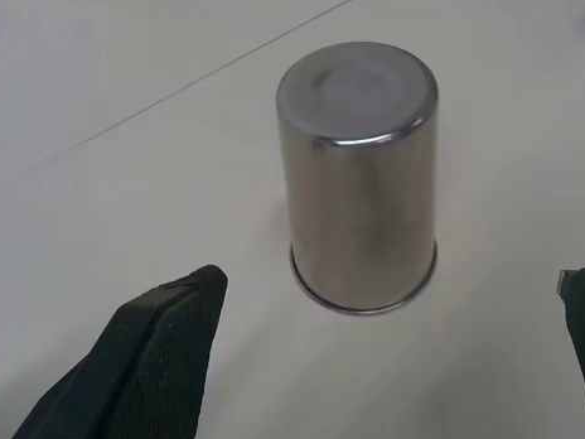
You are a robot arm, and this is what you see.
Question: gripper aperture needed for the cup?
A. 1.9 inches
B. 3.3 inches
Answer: A.

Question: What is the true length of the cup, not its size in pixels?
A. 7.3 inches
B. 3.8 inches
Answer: B.

